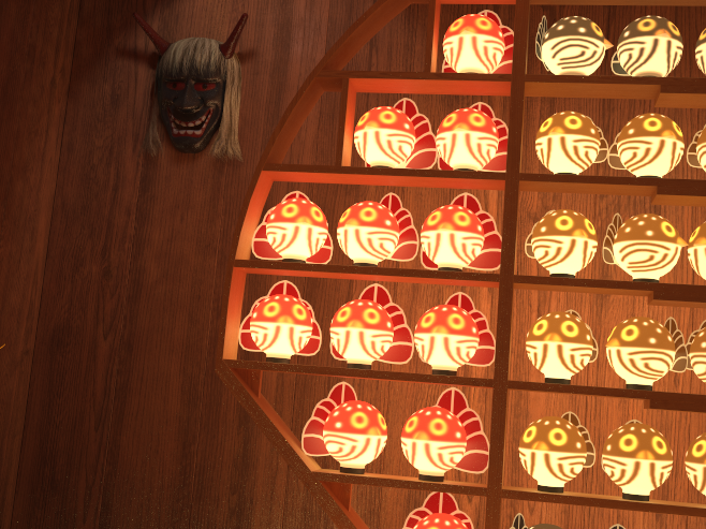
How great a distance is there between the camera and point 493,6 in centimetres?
274

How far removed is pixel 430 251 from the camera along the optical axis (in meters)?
2.04

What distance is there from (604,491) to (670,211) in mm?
770

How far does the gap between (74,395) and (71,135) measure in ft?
2.58

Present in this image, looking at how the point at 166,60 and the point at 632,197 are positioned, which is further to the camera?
the point at 166,60

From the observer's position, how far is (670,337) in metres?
1.93

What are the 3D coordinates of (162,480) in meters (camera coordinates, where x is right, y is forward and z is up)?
(-0.54, 2.70, -0.61)

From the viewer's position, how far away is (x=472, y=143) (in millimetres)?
2037

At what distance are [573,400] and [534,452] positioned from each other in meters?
0.65

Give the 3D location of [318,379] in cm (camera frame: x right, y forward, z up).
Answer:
(-10, 266, -32)

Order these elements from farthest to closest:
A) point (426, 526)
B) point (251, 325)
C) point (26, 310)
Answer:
point (26, 310)
point (251, 325)
point (426, 526)

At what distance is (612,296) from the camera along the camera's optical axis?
255cm

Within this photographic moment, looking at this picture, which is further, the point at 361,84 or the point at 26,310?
the point at 26,310

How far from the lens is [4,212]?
8.64ft

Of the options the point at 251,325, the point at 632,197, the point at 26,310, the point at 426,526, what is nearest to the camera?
the point at 426,526

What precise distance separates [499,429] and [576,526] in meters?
0.70

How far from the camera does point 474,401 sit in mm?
2577

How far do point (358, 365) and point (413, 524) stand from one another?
1.20 feet

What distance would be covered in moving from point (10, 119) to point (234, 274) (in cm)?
96

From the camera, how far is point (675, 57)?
2015 mm

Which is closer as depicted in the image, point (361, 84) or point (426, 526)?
point (426, 526)

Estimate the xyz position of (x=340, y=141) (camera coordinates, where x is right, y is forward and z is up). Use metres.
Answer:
(-0.03, 2.10, 0.27)

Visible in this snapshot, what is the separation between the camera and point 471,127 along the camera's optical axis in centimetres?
204
